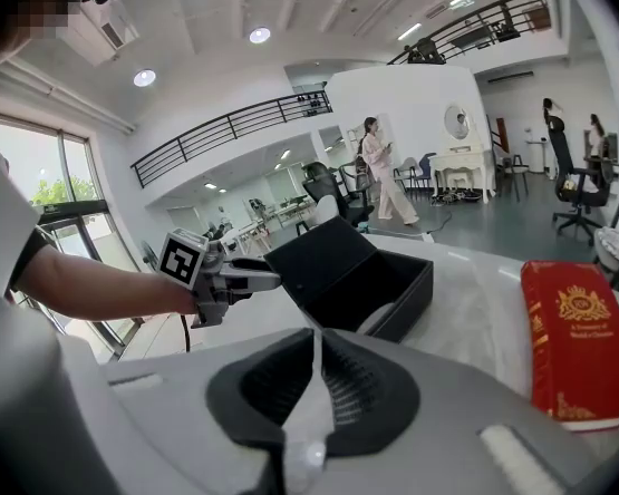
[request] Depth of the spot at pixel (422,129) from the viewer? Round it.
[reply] 8 ft
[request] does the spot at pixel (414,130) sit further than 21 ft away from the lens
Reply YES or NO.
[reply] NO
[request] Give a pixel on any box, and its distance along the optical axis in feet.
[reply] (376,284), 1 ft
